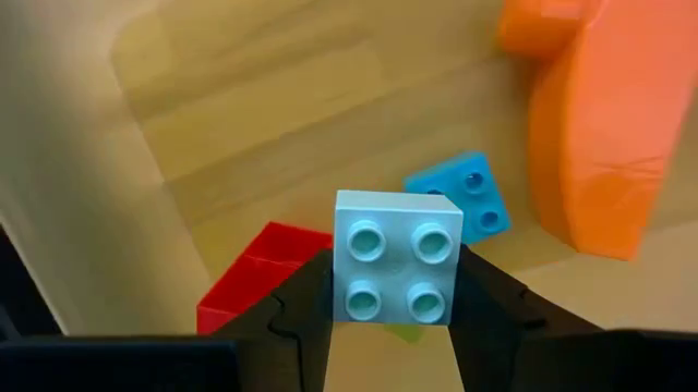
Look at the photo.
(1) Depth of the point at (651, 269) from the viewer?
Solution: 15.5 cm
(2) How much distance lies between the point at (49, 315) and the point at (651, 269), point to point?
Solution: 29.5 cm
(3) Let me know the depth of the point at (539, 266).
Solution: 15.9 cm
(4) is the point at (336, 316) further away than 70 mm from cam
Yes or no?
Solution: yes
